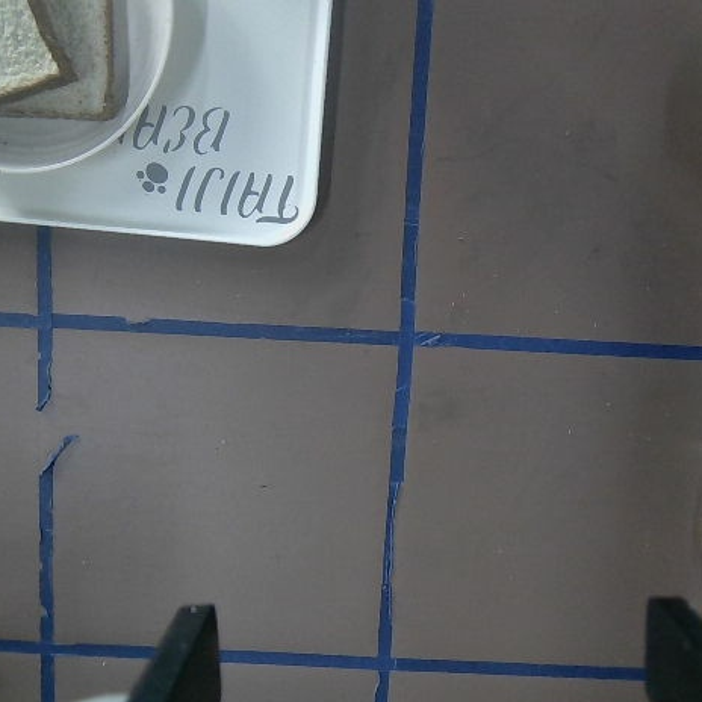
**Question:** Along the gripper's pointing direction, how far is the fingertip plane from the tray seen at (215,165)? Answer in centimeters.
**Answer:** 32.0

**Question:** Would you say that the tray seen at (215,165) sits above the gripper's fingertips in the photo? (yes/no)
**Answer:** yes

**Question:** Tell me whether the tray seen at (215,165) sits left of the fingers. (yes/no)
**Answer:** yes

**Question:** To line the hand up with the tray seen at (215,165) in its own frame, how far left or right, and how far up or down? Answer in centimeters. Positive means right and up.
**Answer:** -11.8, 15.3

